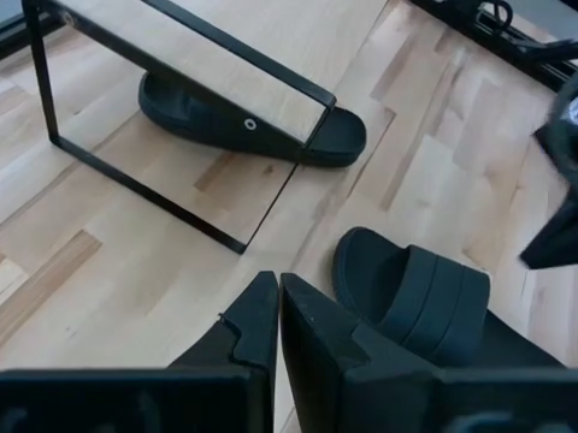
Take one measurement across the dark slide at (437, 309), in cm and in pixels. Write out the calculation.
True size ~ 21.3 cm
Endpoints: (332, 268), (549, 354)
Size in the image = sqrt((549 - 332)**2 + (354 - 268)**2) = 233 px
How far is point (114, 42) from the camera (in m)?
0.24
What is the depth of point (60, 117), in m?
0.38
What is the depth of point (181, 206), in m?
0.36
